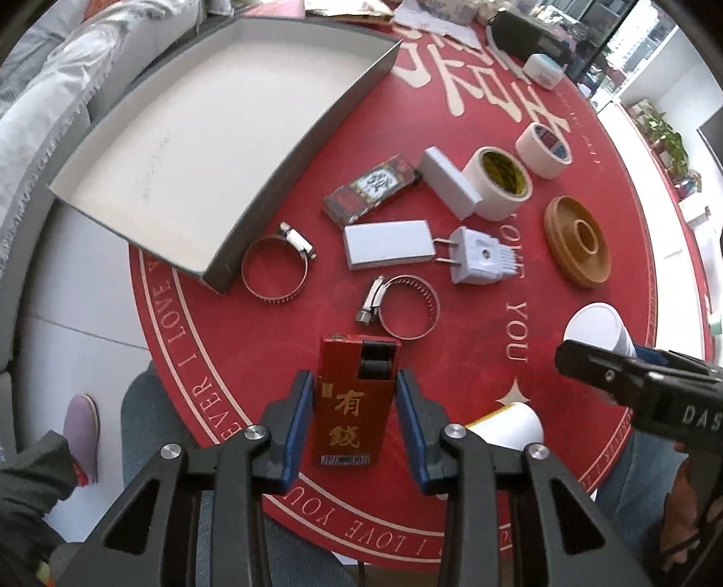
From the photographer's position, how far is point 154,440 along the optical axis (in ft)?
0.402

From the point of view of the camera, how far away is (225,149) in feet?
0.552

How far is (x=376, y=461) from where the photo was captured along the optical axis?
12.5cm

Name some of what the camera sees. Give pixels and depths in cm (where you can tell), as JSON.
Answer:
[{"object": "flat white box", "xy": [387, 245], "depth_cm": 15.8}, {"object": "white plug", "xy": [477, 261], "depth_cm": 15.6}, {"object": "tan disc", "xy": [577, 240], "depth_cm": 18.4}, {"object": "red table mat", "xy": [477, 343], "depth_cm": 16.2}, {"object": "white floor", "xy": [93, 279]}, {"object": "small white bottle", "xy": [510, 429], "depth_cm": 11.8}]

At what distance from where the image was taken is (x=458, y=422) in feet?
0.480

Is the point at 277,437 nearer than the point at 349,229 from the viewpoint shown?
Yes

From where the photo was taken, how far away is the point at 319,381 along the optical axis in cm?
11.3

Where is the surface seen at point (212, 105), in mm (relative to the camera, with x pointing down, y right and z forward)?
(-162, -124, 180)

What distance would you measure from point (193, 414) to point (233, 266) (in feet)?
0.274

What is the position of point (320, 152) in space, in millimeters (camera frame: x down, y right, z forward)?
(-99, -28, 182)

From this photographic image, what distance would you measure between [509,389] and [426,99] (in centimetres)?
25.6

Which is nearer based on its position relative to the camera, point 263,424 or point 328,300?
point 263,424

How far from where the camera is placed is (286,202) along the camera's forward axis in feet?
0.548

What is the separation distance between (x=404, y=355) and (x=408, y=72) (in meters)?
0.283

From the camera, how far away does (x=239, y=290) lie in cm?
14.8

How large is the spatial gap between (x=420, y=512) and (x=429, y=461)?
0.335 ft

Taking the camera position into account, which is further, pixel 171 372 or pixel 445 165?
pixel 445 165

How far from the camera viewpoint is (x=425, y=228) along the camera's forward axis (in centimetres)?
16.5
